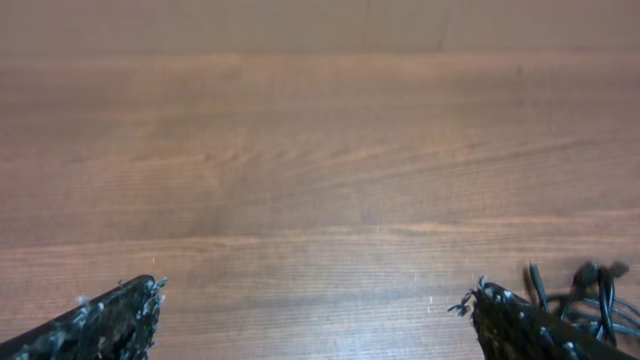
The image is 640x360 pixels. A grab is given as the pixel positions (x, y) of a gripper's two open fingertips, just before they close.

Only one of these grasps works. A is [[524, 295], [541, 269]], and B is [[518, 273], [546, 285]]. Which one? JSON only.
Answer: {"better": "B", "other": "slips"}

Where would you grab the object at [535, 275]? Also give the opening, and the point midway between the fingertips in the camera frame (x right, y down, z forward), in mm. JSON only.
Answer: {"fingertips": [[518, 279], [546, 284]], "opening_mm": 27, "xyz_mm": [209, 100, 317]}

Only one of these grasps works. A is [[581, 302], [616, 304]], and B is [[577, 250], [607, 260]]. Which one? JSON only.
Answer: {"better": "A", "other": "misses"}

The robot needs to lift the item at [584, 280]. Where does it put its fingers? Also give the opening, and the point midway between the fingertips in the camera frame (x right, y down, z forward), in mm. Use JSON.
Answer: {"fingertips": [[567, 282], [618, 305]], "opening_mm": 44, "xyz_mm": [260, 109, 309]}

